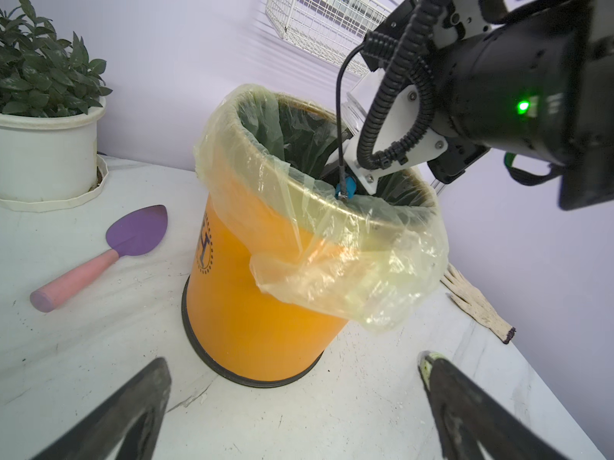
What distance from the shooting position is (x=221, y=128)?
0.638 ft

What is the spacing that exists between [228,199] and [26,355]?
271mm

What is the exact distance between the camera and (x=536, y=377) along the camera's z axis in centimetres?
57.7

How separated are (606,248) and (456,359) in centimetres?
39.6

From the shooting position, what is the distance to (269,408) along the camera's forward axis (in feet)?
1.040

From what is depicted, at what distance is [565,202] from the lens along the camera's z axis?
115 mm

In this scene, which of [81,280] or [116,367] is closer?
[116,367]

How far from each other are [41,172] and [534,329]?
3.256ft

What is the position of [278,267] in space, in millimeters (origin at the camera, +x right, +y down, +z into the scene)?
(-21, 25, 186)

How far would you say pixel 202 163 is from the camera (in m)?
0.213

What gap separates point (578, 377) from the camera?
1.847 ft

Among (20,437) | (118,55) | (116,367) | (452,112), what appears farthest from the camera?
(118,55)

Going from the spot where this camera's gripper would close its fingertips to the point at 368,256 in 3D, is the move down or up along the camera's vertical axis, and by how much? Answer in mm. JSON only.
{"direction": "up", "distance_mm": 32}

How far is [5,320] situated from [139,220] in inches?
7.25

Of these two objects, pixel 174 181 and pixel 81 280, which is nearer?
pixel 81 280

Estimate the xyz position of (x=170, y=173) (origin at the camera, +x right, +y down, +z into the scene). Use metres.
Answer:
(-0.284, -0.111, 0.537)

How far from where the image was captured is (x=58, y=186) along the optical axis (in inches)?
14.13

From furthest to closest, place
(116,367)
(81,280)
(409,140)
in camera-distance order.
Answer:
1. (81,280)
2. (116,367)
3. (409,140)

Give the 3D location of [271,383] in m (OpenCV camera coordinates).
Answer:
(-0.045, 0.183, 0.329)

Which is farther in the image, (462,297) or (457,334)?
(462,297)

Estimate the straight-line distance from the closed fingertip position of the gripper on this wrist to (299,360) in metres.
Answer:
0.231

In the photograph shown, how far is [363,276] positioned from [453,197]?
31.35 inches

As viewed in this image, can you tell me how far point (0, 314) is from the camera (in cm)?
27.1

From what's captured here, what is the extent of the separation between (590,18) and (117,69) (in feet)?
1.924

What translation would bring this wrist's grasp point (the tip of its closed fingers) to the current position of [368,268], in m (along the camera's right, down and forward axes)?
(0.043, -0.024, 0.085)

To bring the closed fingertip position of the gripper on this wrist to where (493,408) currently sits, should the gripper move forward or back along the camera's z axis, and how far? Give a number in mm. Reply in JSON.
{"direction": "back", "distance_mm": 22}

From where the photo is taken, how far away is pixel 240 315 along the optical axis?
0.250m
